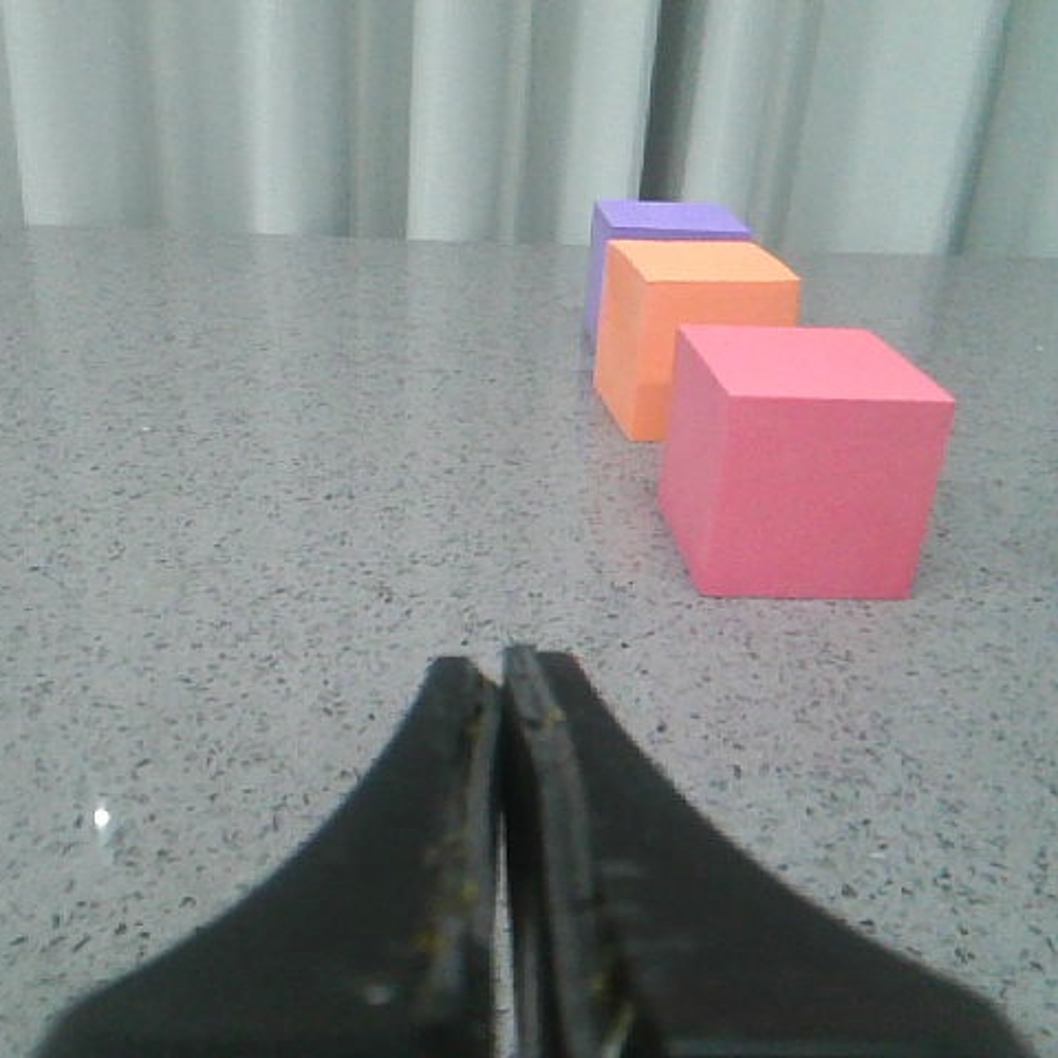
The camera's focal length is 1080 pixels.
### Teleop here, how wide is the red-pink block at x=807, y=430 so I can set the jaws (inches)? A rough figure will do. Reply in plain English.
The width of the red-pink block at x=807, y=430 is 3 in.

